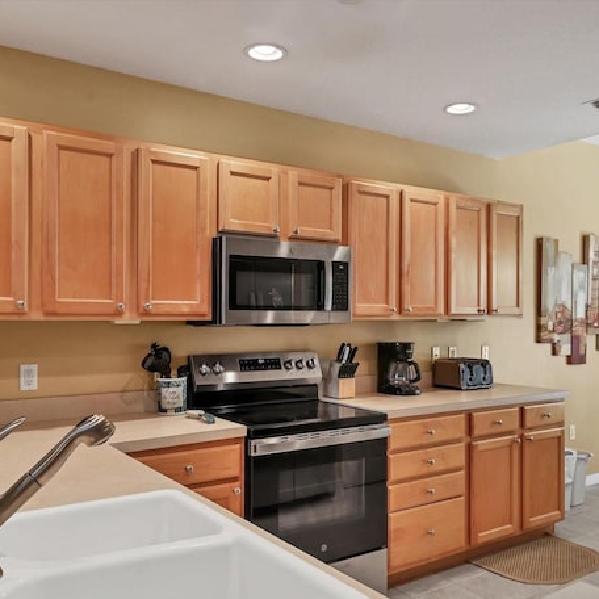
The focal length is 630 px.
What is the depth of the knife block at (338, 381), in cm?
363.1
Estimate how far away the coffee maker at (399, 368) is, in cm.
381.6
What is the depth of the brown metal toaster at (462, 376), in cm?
407.4
